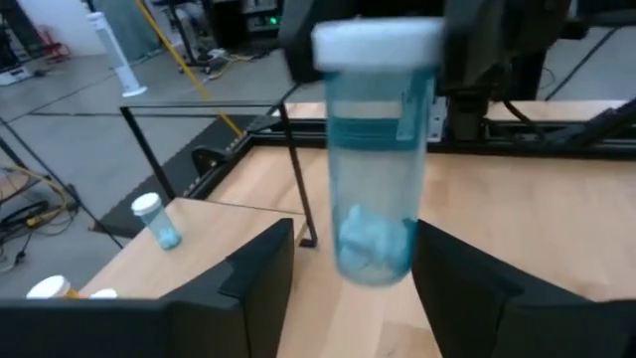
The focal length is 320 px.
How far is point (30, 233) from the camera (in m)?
1.961
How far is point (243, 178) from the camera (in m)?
0.519
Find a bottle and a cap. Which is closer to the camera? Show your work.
Bottle: at (146, 207), depth ≈ 31.6 cm
Cap: at (359, 44), depth ≈ 5.4 cm
Compare the depths: 5.4 < 31.6
Answer: cap
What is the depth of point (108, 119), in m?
3.331
